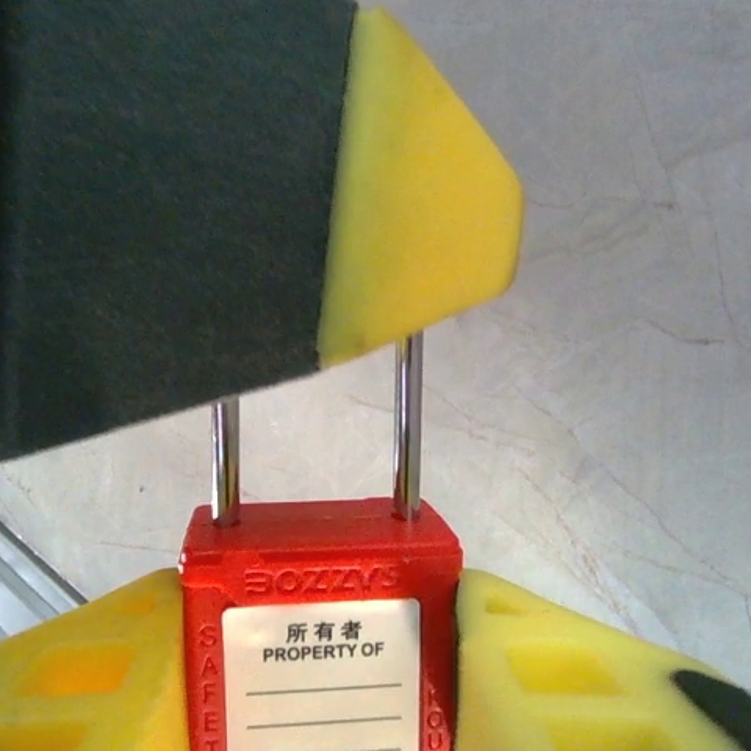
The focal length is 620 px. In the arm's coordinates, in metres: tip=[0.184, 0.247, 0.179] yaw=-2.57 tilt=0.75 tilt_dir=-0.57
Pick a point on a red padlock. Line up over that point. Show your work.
Red padlock: at (319, 626)
Spot straight below the gripper: (316, 609)
Offset right in the image ~ 0.004 m
Offset up in the image ~ 0.000 m
Image right, in the arm's axes = (cos(yaw), sin(yaw)) = (cos(-2.57), sin(-2.57)) = (-0.841, -0.541)
Image up, in the arm's axes = (-sin(yaw), cos(yaw)) = (0.541, -0.841)
Move = offset right * image right + offset up * image up = 0.004 * (-0.841, -0.541) + 0.000 * (0.541, -0.841) = (-0.003, -0.002) m
New position = tip + move = (0.184, 0.247) + (-0.003, -0.002) = (0.181, 0.245) m
Distance to move = sqrt((-0.003)**2 + (-0.002)**2) = 0.004 m
Lined up before moving (within 0.02 m)? 0.004 < 0.02, so yes
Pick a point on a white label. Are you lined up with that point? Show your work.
White label: at (319, 676)
Spot straight below the gripper: (316, 609)
Offset right in the image ~ 0.003 m
Offset up in the image ~ -0.008 m
Image right, in the arm's axes = (cos(yaw), sin(yaw)) = (cos(-2.57), sin(-2.57)) = (-0.841, -0.541)
Image up, in the arm's axes = (-sin(yaw), cos(yaw)) = (0.541, -0.841)
Move = offset right * image right + offset up * image up = 0.003 * (-0.841, -0.541) + (-0.008) * (0.541, -0.841) = (-0.007, 0.005) m
New position = tip + move = (0.184, 0.247) + (-0.007, 0.005) = (0.177, 0.252) m
Distance to move = sqrt((-0.007)**2 + 0.005**2) = 0.009 m
Lined up (within 0.02 m)? 0.009 < 0.02, so yes
